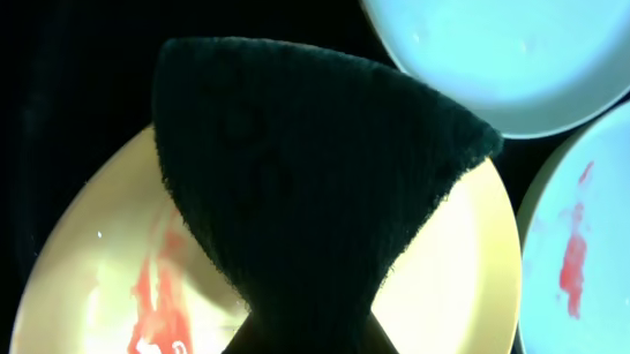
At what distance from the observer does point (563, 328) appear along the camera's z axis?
202 mm

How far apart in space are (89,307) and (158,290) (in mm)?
21

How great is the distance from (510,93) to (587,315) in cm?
13.7

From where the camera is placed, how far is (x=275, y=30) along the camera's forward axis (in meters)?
0.131

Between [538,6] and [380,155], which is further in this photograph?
[538,6]

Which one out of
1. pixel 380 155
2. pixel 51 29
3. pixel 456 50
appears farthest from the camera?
pixel 456 50

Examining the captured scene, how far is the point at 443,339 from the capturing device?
0.572 ft

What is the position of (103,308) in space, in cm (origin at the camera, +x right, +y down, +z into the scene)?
(-6.8, 4.2, 12.0)

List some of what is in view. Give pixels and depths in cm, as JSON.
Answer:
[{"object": "dark sponge", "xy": [308, 170], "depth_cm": 5.7}]

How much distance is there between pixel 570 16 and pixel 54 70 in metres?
0.207

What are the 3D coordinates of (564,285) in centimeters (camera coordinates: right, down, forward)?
(13.1, 5.7, 19.8)

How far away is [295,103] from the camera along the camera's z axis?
0.187ft

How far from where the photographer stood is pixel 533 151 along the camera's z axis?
182 mm

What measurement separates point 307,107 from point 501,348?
167mm

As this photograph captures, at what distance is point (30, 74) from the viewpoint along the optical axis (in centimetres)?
10.6

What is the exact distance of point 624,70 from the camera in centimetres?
17.4

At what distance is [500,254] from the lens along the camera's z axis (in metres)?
0.166
